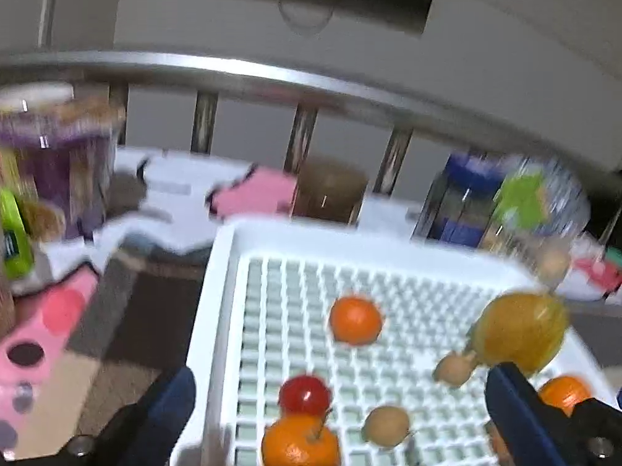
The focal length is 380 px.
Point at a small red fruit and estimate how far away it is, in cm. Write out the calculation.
Pixel: (305, 395)
Opposite edges: (279, 393), (330, 398)
Span in pixels = √((330 − 279)² + (398 − 393)²) = 51 px
Actual span ≈ 2.7 cm
Depth = focal length × actual span / span in pixels = 380 × 2.7 / 51 = 20.1 cm
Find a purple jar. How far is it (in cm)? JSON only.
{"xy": [54, 156], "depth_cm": 22.7}
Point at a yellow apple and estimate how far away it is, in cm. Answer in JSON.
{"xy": [522, 328], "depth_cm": 24.4}
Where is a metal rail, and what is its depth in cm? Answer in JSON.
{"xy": [221, 69], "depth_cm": 44.4}
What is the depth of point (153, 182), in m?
0.406
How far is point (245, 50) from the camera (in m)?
1.333
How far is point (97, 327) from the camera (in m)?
0.213
